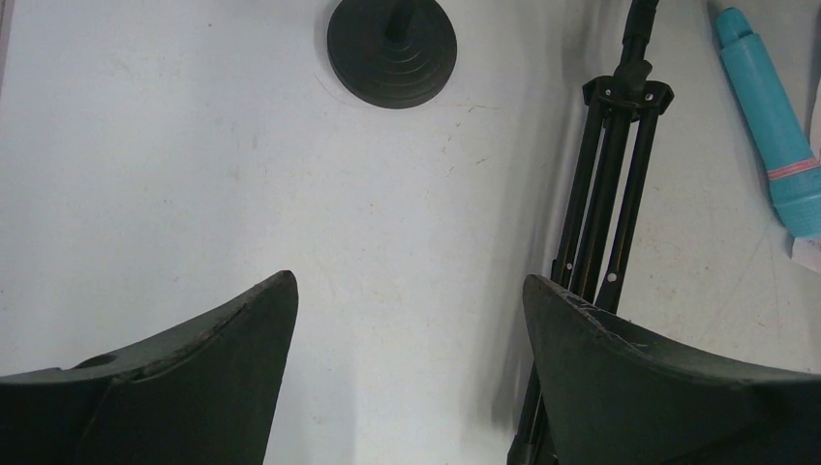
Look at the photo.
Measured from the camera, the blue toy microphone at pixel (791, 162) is 38 centimetres away.
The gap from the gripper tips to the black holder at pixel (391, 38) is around 26 centimetres.
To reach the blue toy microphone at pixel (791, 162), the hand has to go right.
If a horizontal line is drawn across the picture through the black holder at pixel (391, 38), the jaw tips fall below it.
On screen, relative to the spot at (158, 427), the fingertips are higher.
